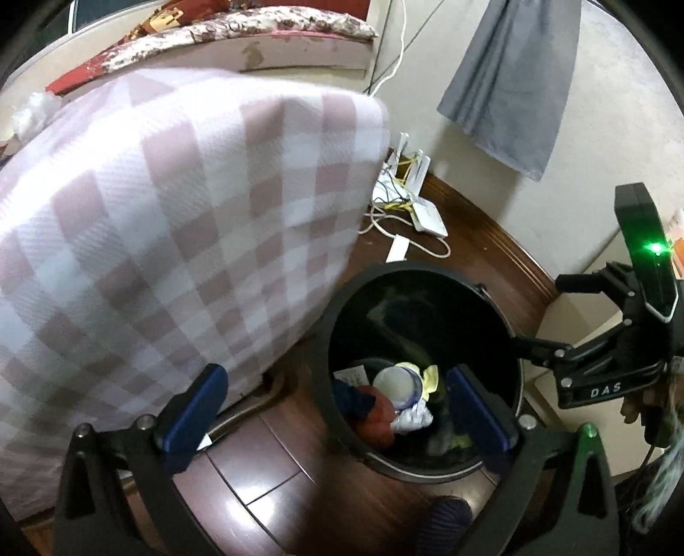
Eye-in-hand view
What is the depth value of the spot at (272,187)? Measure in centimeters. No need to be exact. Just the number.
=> 9
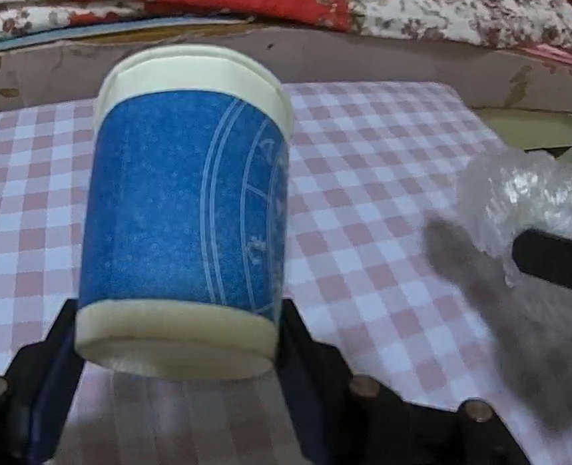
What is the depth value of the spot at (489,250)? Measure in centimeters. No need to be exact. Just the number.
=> 17
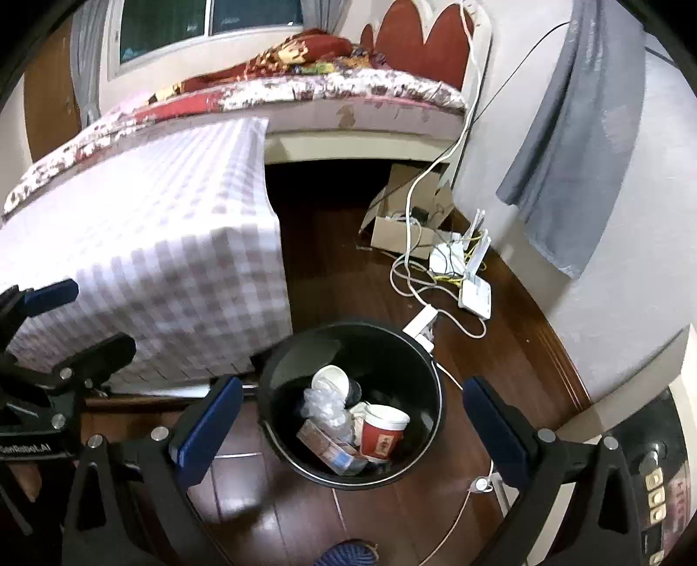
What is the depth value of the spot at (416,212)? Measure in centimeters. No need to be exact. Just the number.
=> 97
